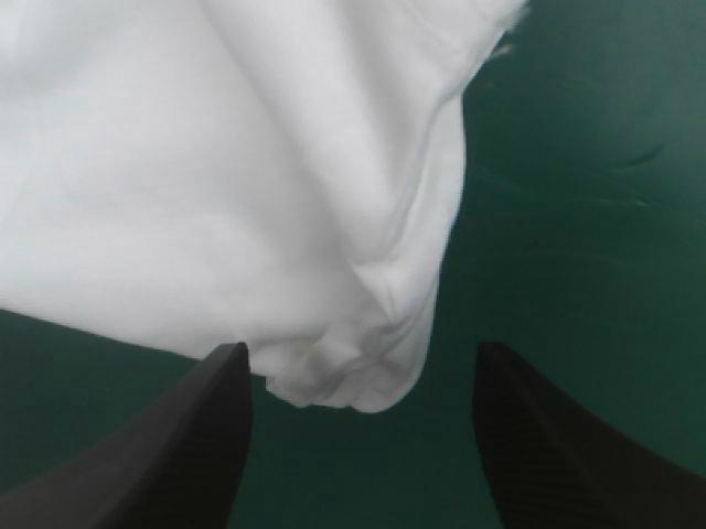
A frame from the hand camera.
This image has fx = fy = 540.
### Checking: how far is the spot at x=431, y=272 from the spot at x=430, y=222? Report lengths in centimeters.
~1.0 cm

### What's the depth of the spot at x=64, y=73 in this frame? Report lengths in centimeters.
~14.9 cm

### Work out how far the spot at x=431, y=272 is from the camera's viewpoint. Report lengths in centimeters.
~10.7 cm

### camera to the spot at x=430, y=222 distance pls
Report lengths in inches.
~4.1 in

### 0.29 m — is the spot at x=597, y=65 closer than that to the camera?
yep

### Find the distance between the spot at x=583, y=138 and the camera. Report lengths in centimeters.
~12.5 cm

